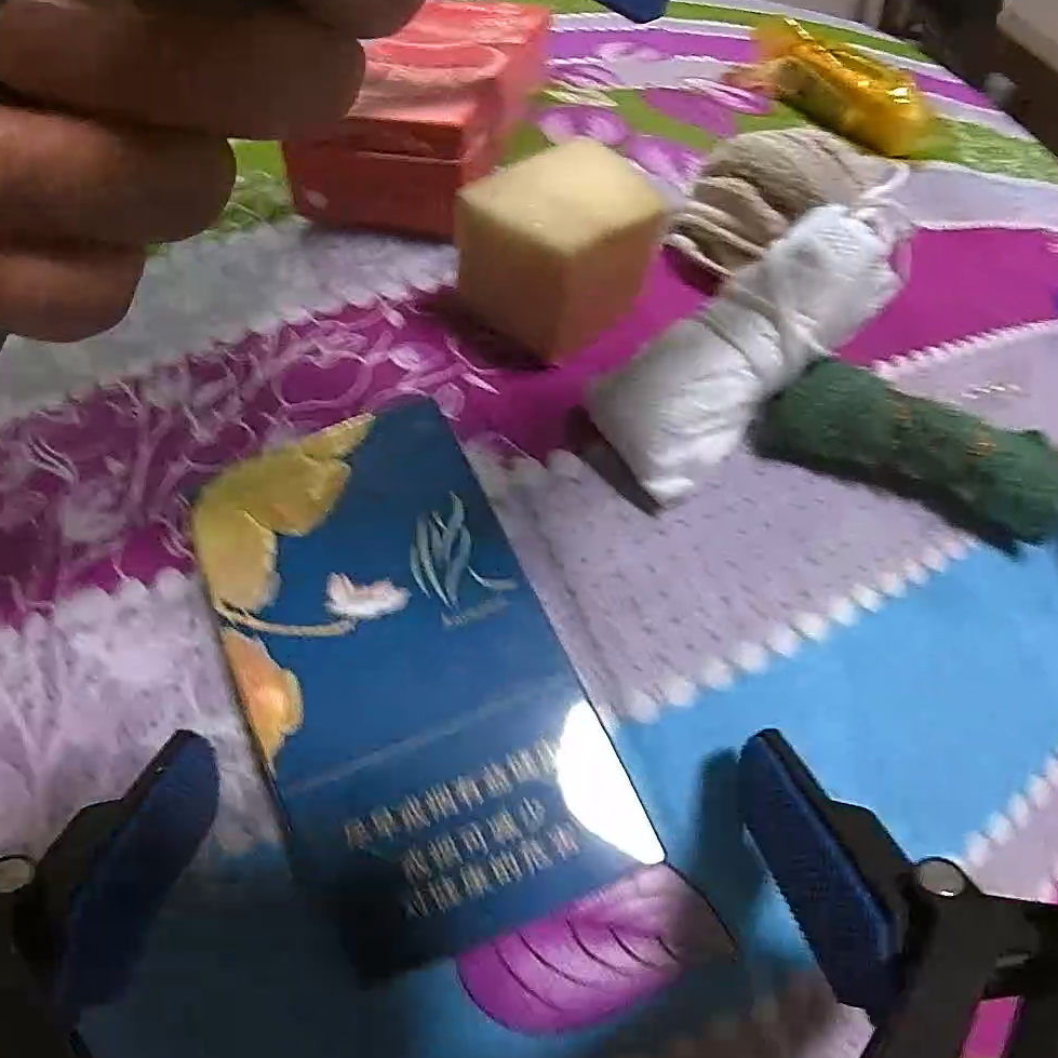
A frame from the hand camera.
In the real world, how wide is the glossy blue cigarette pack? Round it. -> 7 cm
